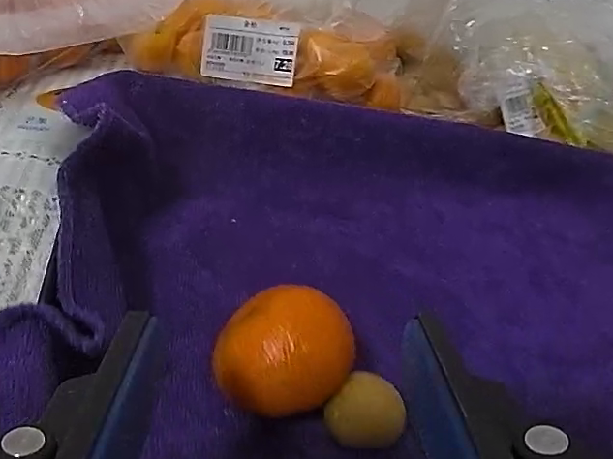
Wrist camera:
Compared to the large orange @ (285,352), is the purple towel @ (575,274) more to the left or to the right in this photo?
right

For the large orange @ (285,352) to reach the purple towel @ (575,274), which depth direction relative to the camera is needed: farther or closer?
farther

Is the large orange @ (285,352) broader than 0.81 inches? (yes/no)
yes

